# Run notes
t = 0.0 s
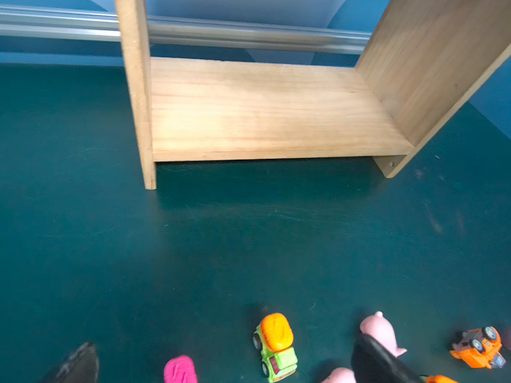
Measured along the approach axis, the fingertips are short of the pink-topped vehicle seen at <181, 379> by 6.5 centimeters.
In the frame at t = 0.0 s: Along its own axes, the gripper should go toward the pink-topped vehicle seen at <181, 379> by 3.2 centimeters left and 12.4 centimeters down.
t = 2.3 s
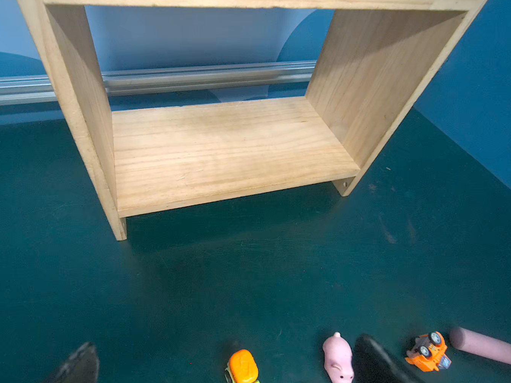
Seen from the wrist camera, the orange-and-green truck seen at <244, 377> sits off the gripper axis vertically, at 17.3 centimeters down.
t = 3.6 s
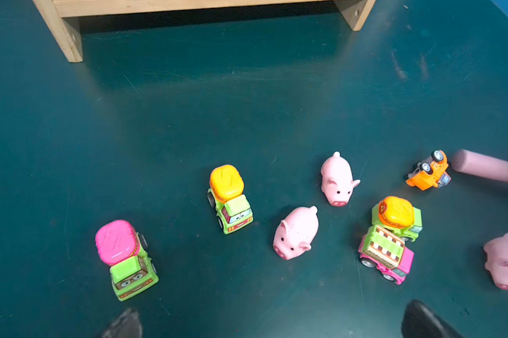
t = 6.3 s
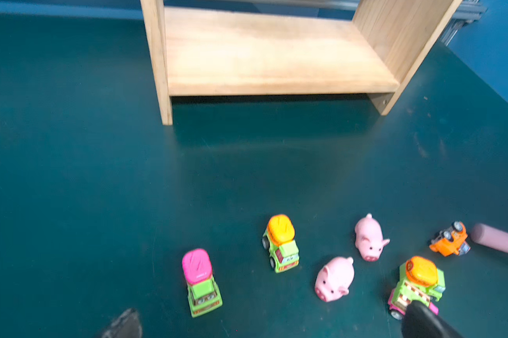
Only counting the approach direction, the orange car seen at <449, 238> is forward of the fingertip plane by 19.5 centimeters.
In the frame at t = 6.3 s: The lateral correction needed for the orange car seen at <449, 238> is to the right.
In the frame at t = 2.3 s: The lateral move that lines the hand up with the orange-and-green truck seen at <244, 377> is 2.4 centimeters right.
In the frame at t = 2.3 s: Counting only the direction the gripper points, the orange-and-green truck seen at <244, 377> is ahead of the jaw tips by 9.4 centimeters.
